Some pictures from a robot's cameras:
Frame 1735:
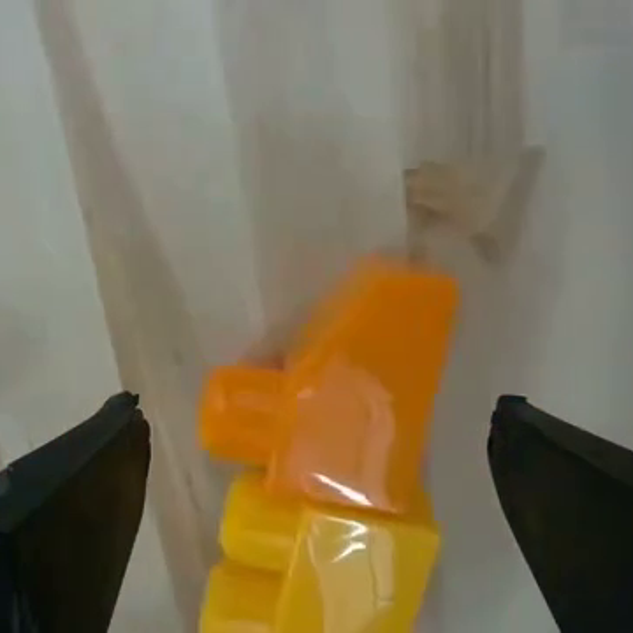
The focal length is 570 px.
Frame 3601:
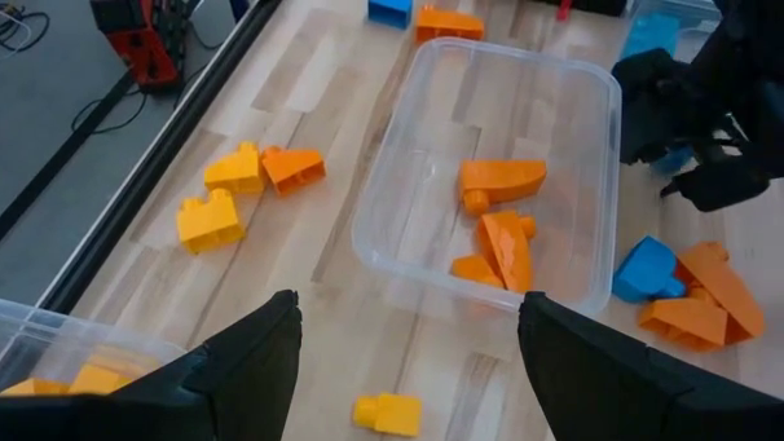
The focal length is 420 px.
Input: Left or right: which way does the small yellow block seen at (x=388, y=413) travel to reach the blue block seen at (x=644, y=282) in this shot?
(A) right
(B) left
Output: A
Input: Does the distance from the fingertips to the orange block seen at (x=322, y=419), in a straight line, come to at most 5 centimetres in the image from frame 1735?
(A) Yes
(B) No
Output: A
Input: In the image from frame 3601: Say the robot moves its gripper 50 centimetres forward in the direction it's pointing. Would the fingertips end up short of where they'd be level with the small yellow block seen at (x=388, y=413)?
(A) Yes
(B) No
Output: B
